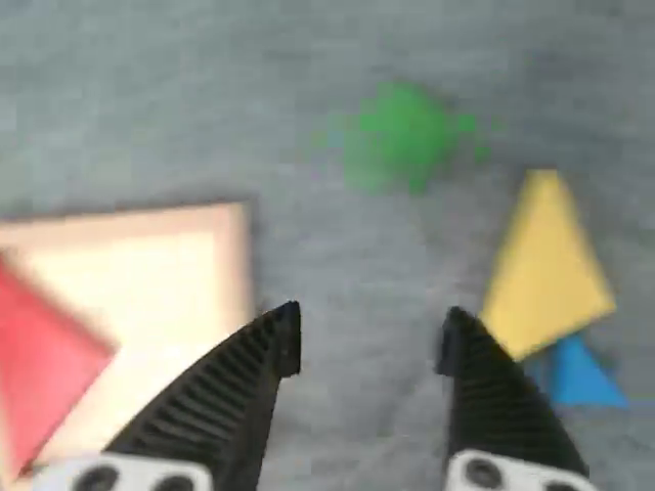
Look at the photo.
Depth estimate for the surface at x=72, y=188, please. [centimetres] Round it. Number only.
21
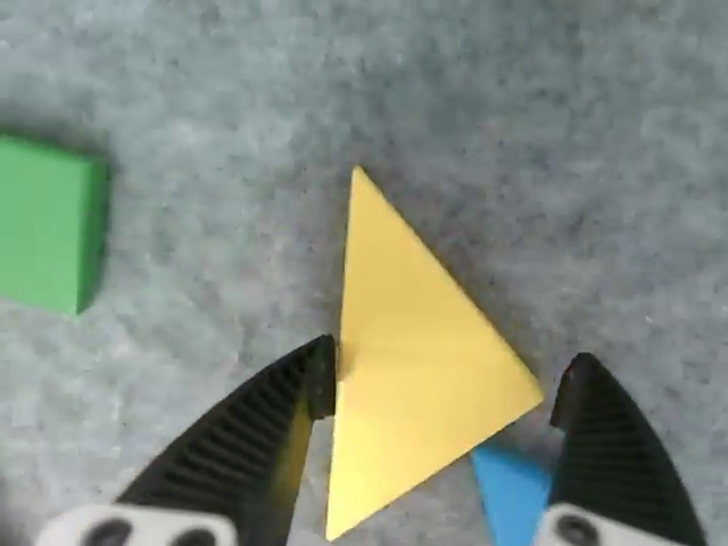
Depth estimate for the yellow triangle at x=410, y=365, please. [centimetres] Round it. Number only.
12
